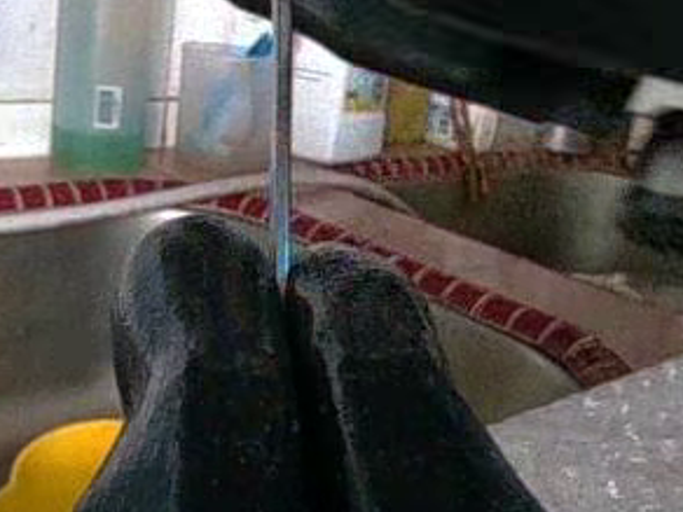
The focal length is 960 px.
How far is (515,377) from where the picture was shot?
1.532ft

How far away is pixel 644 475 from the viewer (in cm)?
27.3

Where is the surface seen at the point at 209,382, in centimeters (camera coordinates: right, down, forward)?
(-1.0, 1.0, 7.1)

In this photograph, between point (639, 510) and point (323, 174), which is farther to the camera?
point (323, 174)

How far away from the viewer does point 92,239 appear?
1.743 ft

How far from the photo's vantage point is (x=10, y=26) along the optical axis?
0.56 metres

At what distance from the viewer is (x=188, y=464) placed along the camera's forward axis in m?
0.06

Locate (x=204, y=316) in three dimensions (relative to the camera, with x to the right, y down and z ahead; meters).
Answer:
(-0.012, 0.005, 0.082)

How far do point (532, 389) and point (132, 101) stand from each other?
29.2 centimetres

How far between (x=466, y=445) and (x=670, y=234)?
0.236ft

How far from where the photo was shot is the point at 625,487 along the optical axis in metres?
0.27

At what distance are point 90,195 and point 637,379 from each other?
33.4cm

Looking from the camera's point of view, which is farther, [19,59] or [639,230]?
[19,59]

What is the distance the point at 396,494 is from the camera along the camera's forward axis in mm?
64

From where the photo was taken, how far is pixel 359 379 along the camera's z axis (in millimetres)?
73

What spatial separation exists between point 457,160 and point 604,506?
0.58 metres

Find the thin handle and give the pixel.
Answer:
[281, 97]

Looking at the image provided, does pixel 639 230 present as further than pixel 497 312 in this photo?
No
